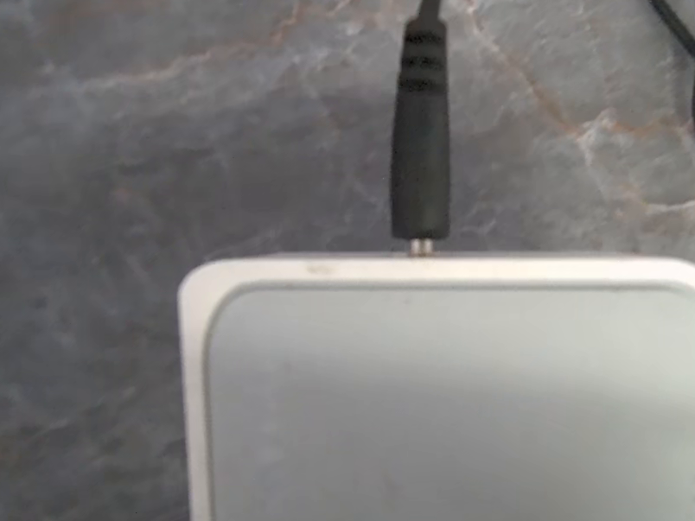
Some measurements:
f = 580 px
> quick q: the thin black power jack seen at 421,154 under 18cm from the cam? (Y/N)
Y
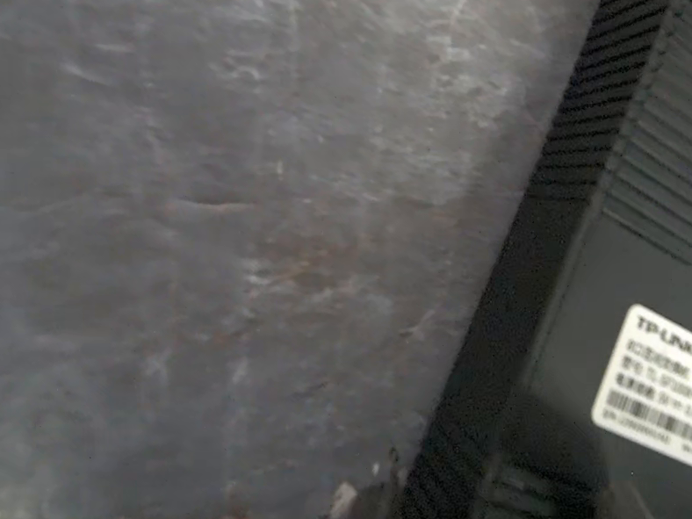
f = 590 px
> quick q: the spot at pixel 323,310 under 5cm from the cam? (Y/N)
N
